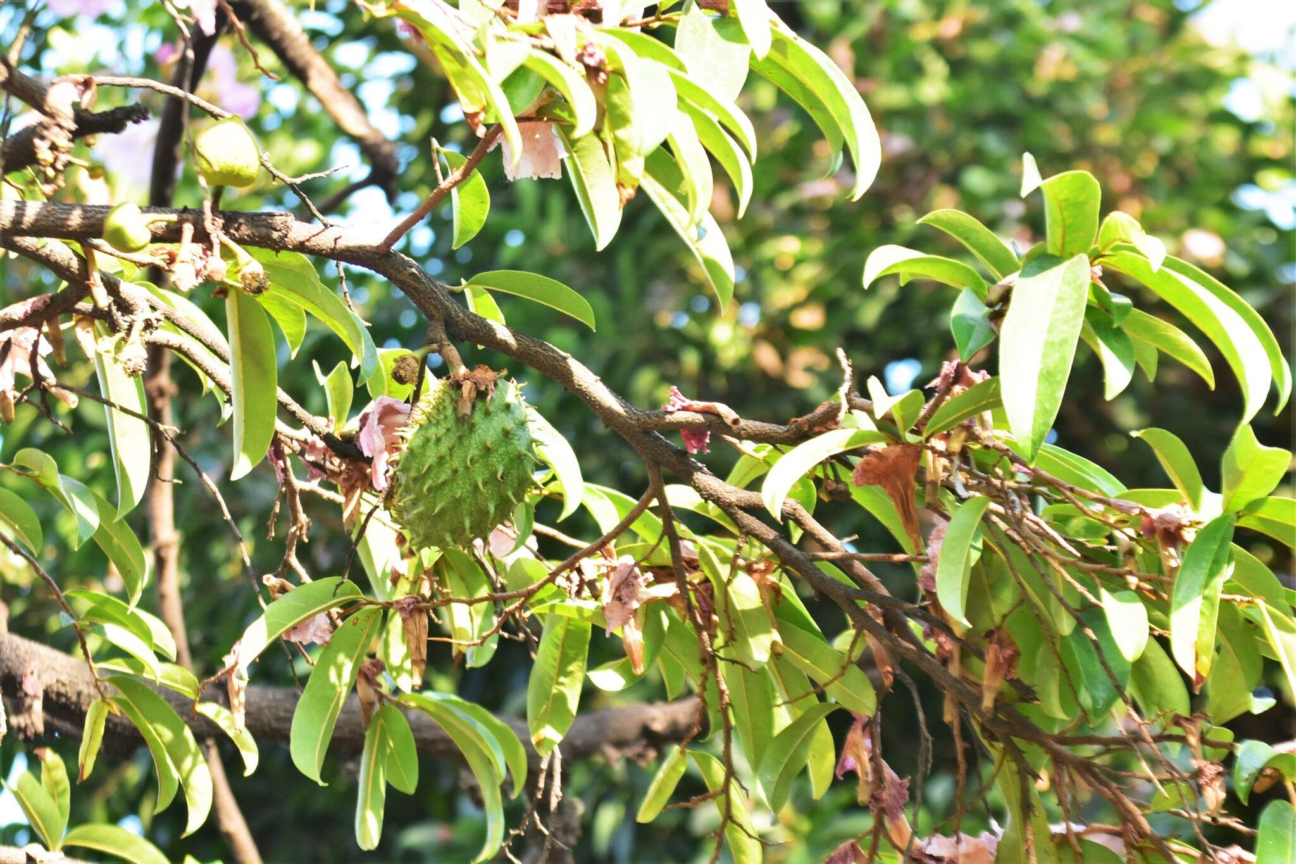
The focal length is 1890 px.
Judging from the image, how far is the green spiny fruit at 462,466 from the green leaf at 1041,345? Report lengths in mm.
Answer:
Around 362 millimetres.
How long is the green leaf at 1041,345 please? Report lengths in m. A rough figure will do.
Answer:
Roughly 0.11 metres at its longest.
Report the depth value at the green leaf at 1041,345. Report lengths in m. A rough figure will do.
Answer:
Estimated at 1.09 metres.
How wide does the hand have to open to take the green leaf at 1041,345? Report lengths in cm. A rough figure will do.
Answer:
Approximately 4 centimetres.
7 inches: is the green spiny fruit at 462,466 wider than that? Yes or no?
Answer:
no
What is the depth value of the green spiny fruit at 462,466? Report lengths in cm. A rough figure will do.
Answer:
Around 118 centimetres.
